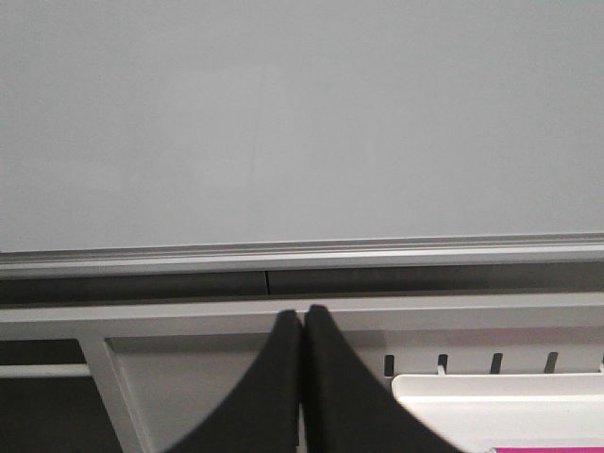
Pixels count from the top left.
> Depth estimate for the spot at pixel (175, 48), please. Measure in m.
The spot at pixel (175, 48) sits about 0.248 metres away.
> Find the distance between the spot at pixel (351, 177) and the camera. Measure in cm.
Roughly 28.2 centimetres.
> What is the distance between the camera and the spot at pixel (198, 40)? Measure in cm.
It's about 24.6 centimetres away.
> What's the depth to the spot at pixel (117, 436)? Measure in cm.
It's roughly 39.7 centimetres from the lens.
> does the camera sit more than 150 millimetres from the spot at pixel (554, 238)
Yes
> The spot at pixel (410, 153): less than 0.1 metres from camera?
No
